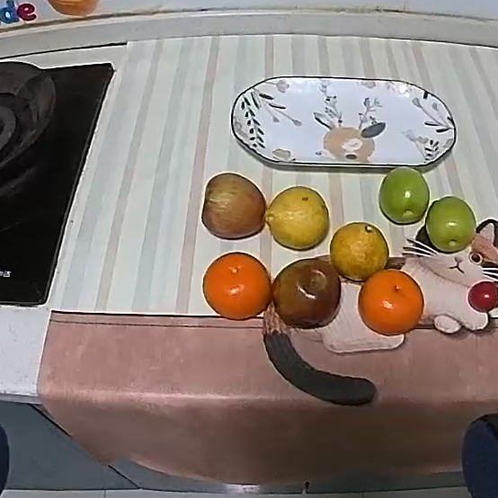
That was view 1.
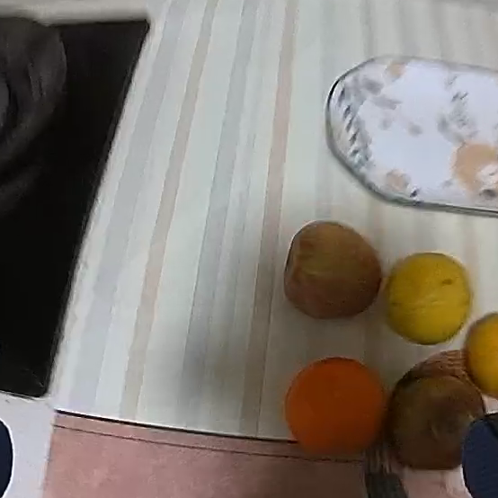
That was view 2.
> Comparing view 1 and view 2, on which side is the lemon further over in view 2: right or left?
right
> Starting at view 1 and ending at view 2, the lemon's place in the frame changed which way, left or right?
right
